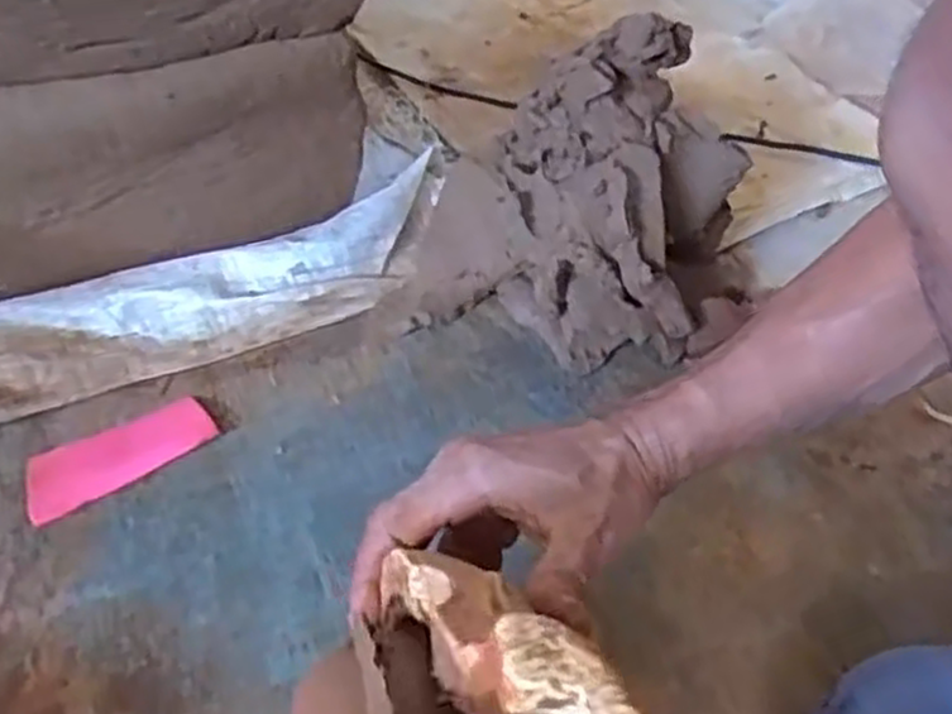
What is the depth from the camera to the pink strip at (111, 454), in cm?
57.2
